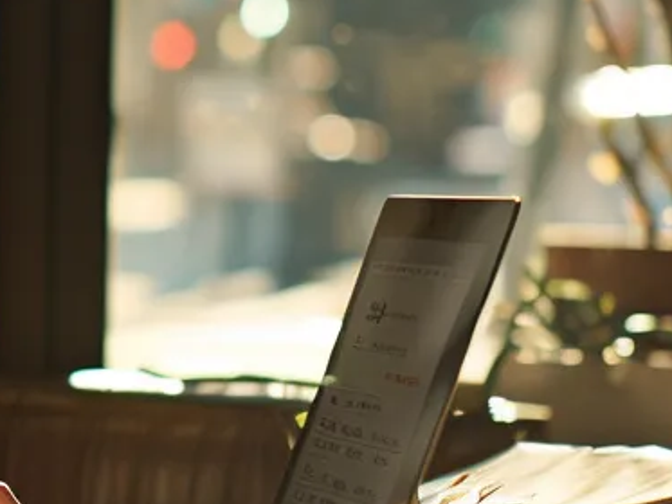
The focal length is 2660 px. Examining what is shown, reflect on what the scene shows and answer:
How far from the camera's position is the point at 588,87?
13.2ft

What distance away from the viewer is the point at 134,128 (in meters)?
3.93

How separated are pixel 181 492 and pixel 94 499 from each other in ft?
0.34

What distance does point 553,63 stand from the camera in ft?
13.2

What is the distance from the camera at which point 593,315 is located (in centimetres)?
387

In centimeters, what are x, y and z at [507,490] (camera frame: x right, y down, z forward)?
(13, 18, 200)

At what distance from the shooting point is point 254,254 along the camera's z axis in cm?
397

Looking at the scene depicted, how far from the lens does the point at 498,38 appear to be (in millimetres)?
4018

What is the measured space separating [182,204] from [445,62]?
0.45m

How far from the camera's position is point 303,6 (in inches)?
157

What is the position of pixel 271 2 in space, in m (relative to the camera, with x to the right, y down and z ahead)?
(-0.10, -0.37, 3.97)

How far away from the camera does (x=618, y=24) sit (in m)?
4.02

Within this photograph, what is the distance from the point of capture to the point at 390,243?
177 centimetres

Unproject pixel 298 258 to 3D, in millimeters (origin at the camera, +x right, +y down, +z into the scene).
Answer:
(-58, 9, 3998)

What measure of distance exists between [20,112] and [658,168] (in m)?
0.95
